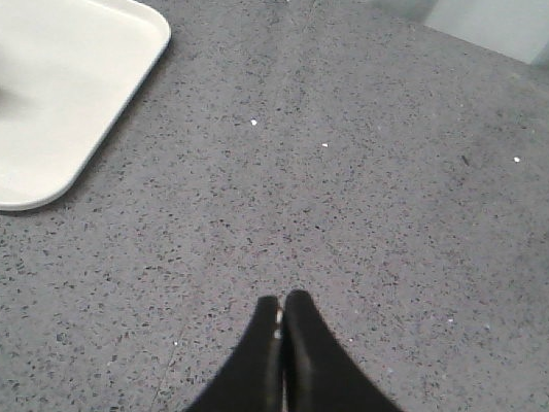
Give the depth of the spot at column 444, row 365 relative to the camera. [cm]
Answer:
30.7 cm or so.
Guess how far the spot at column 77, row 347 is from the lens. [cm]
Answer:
Looks like 26.2 cm.
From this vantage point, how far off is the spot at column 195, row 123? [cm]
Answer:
Its depth is about 37.5 cm.
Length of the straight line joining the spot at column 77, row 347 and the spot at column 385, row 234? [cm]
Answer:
Looks like 20.7 cm.
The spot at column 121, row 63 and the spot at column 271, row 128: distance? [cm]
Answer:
About 12.5 cm apart.
